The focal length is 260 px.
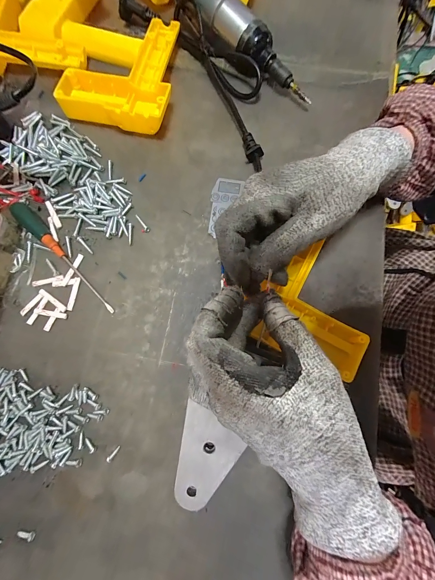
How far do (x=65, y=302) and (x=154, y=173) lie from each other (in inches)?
6.43

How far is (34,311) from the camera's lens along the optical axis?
248 millimetres

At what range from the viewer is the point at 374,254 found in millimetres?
255

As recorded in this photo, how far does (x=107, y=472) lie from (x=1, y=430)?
0.10 metres

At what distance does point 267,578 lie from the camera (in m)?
0.20

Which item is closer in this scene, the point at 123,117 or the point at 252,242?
the point at 252,242

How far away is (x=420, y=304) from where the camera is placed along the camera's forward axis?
0.879ft

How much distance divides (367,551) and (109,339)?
0.23 m

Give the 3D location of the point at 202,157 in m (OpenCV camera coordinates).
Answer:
(-0.017, -0.149, 0.288)

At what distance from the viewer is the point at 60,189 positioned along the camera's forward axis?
27.6 cm

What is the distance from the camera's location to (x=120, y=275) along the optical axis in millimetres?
259

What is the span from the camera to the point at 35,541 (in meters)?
0.21

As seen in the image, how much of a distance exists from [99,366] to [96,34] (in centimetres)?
37.4

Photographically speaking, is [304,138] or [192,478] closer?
[192,478]

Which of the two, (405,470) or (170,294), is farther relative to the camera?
(405,470)

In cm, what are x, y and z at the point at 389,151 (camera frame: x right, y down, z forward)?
(12.5, -10.0, 18.7)

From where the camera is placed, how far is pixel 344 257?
25.9cm

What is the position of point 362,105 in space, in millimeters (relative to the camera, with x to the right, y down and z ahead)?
(163, -208, 290)

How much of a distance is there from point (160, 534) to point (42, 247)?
11.06 inches

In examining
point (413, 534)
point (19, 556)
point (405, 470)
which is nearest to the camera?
point (413, 534)

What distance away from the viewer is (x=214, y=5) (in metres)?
0.28

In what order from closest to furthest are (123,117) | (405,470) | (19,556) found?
(19,556) < (123,117) < (405,470)

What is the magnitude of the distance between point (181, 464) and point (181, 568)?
3.21 inches
